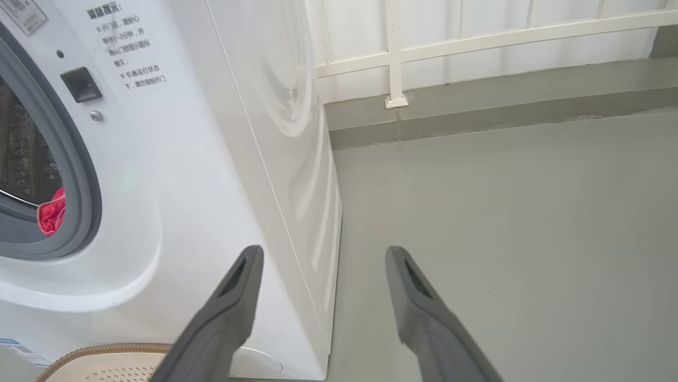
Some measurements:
So which is further, pixel [334, 129] or pixel [316, 248]?

Pixel [334, 129] is the more distant one.

Along the viewing direction, how far away is pixel [175, 99]? Report lengths in millimeters. Roughly is fine.

That's 203 millimeters.

Find the depth of pixel [546, 28]. Report lengths in millimeters. Roughly is fine.

1059 millimeters or so.

the depth at pixel [470, 29]? Report lengths in millimeters. Roughly is fine.

It's 1106 millimeters away.

What's the distance from my viewpoint to pixel [206, 79]? Report lengths in millimeters. Roughly is fine.

Looks like 208 millimeters.

what depth is pixel [444, 41] at
Report lengths in millimeters. Roughly is fine.

Its depth is about 1109 millimeters.

Report the point-to-point distance between pixel [444, 41] and pixel [470, 29]. Report lengths in millimeters. Roughly is fine.

Looks like 91 millimeters.

